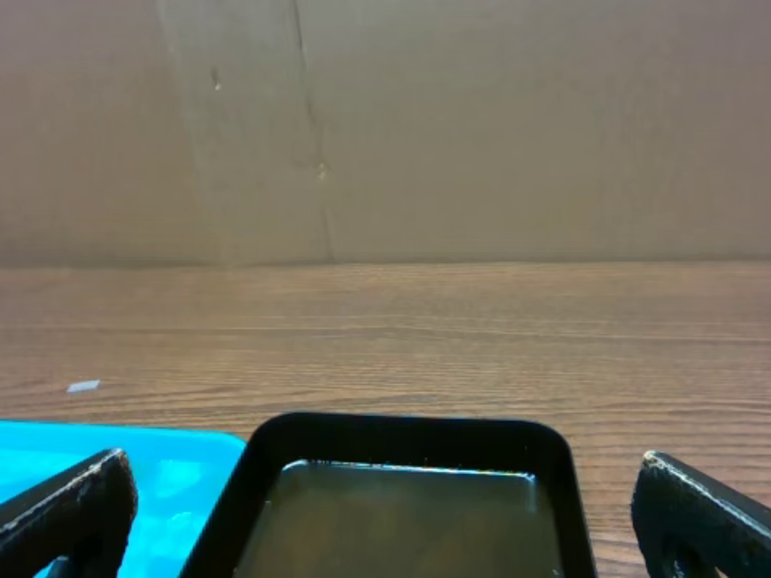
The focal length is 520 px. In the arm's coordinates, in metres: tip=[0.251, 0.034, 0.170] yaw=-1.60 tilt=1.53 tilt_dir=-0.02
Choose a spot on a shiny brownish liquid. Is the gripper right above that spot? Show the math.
Shiny brownish liquid: at (358, 521)
Where the gripper would land: below the picture
Offset right in the picture ≈ -0.029 m
Offset up in the picture ≈ 0.140 m
Picture right, in the arm's axes = (cos(yaw), sin(yaw)) = (cos(-1.60), sin(-1.60)) = (-0.029, -1.000)
Picture up, in the arm's axes = (-sin(yaw), cos(yaw)) = (1.000, -0.029)
Move = offset right × picture right + offset up × picture up = -0.029 × (-0.029, -1.000) + 0.140 × (1.000, -0.029) = (0.141, 0.025) m
Target = tip + move = (0.251, 0.034) + (0.141, 0.025) = (0.392, 0.059) m
Distance to move = √(0.141² + 0.025²) = 0.143 m
Lined up (within 0.02 m)? 0.143 ≥ 0.02, so no
